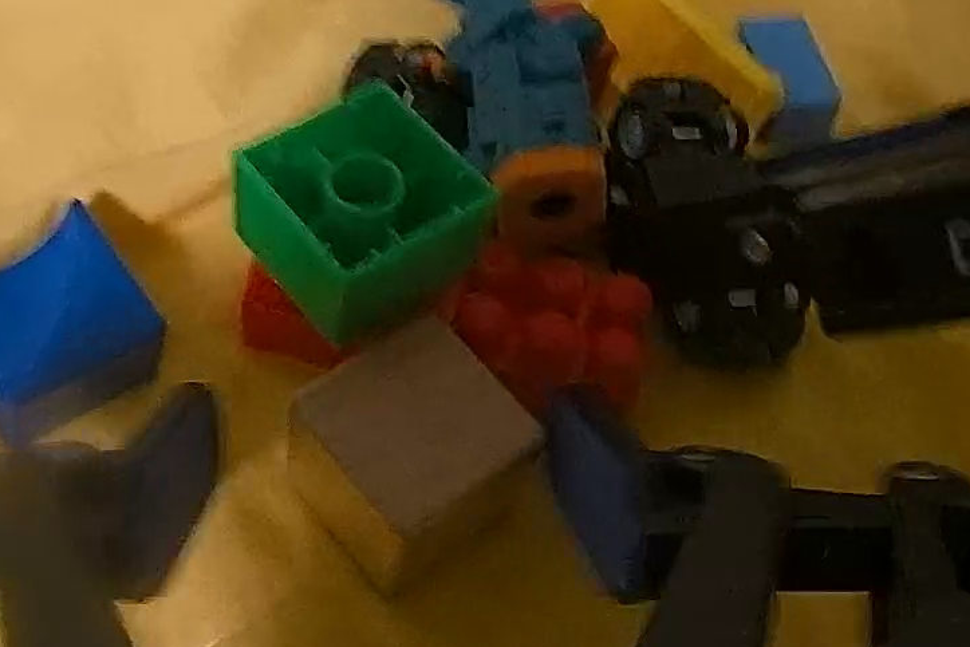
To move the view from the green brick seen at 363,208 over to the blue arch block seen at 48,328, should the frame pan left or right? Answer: Left
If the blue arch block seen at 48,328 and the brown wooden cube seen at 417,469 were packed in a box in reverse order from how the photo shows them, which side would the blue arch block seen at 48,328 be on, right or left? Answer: Right
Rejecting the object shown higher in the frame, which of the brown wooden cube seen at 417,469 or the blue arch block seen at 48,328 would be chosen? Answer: The brown wooden cube
